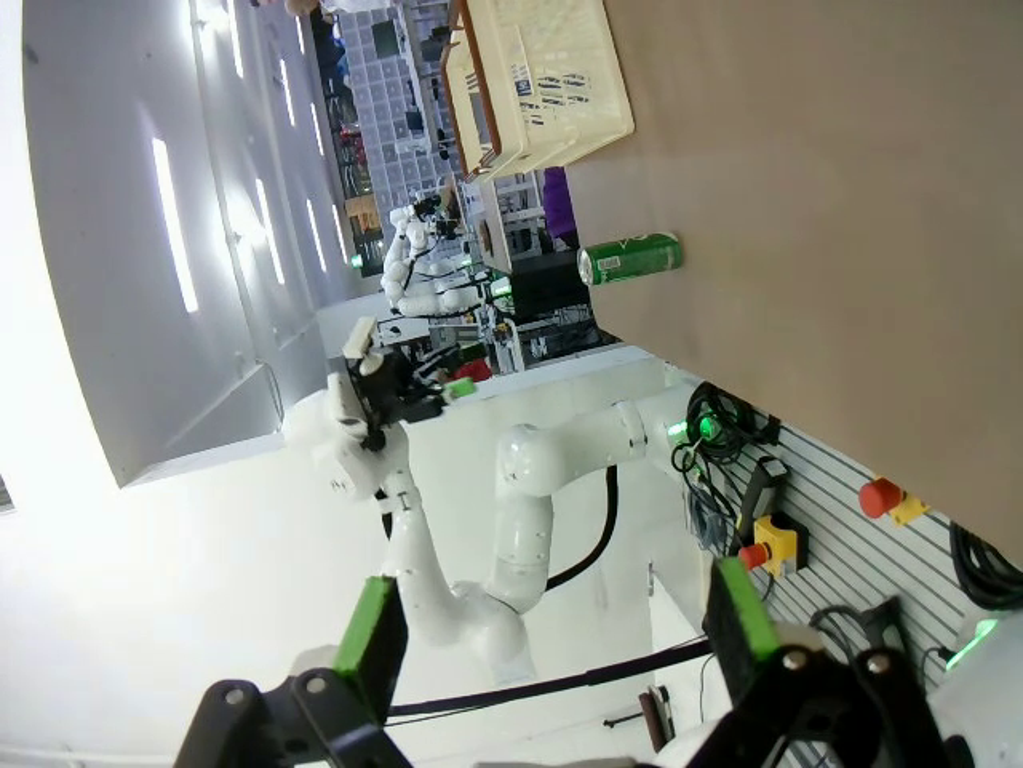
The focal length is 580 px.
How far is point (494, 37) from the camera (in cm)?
67.5
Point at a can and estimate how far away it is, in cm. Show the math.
Location: (627, 258)
Opposite edges: (626, 238), (635, 277)
Apparent size = sqrt((635 - 626)^2 + (277 - 238)^2) = 40 px
Real size ≈ 5.2 cm
Distance = focal length * real size / apparent size = 580 * 5.2 / 40 = 75.4 cm
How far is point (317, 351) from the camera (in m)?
6.15
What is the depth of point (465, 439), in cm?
204.3
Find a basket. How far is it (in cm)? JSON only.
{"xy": [536, 72], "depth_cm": 69.9}
